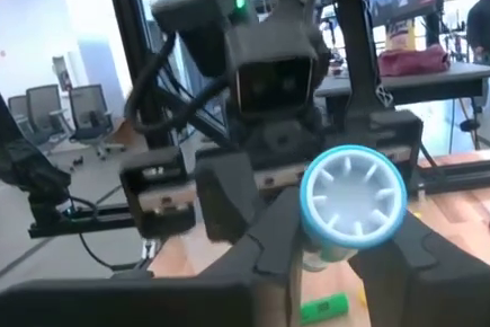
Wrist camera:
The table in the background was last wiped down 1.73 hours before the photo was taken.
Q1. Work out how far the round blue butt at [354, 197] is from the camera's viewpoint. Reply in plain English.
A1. About 8 centimeters.

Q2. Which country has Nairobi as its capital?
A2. Kenya

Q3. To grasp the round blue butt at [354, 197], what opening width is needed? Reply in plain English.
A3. About 2 centimeters across.

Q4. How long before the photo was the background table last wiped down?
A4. It was last wiped down 1.73 hours before the photo was taken.

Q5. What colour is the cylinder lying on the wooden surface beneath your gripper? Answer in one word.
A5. Green

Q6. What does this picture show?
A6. It shows your gripper's dark fingers around a round plastic item, with other robot equipment, a table and office chairs in the background.

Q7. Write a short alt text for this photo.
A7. A robot gripper holds a round, blue-rimmed object above a wooden surface in an indoor workspace.

